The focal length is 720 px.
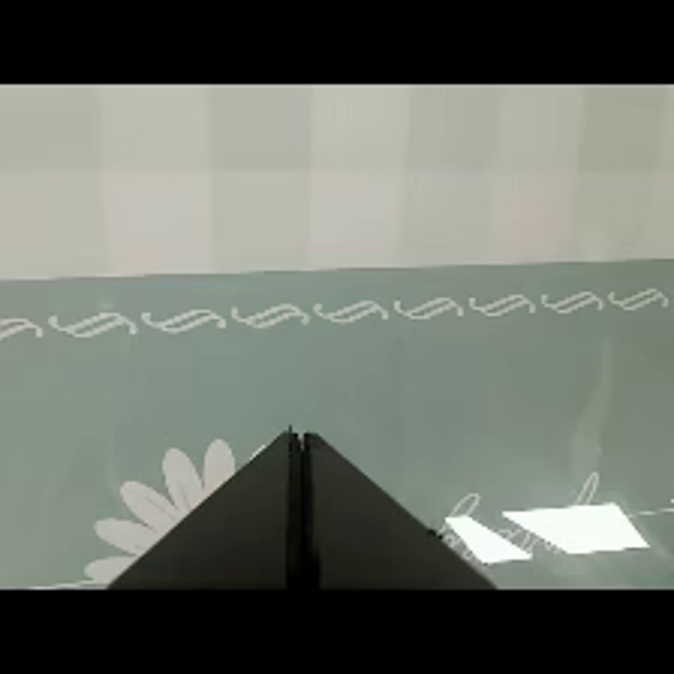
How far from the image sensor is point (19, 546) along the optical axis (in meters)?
0.300

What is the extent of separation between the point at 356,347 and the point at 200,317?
0.223 ft

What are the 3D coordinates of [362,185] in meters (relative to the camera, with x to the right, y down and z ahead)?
(0.020, -0.066, 0.293)

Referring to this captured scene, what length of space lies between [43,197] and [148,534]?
5.75 inches

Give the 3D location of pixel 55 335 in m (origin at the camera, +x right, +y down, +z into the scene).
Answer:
(-0.100, -0.005, 0.281)

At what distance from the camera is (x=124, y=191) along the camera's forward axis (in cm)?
27.3

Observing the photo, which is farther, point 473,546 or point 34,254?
point 473,546

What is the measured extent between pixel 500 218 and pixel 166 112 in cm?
14.5

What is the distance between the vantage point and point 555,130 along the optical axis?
0.306 m

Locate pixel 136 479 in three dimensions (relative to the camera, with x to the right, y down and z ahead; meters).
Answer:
(-0.074, 0.055, 0.304)

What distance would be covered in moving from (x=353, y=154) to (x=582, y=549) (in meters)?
0.229

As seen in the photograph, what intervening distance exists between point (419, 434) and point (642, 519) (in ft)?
0.447

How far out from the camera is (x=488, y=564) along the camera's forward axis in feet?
1.169

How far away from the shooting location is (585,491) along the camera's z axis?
0.358 meters

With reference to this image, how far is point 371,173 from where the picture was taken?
0.293m

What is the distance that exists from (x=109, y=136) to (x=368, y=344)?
0.133 m

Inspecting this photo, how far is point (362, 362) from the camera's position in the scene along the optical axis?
31.3cm

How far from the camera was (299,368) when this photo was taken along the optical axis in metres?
0.307

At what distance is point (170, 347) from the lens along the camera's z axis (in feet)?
0.959
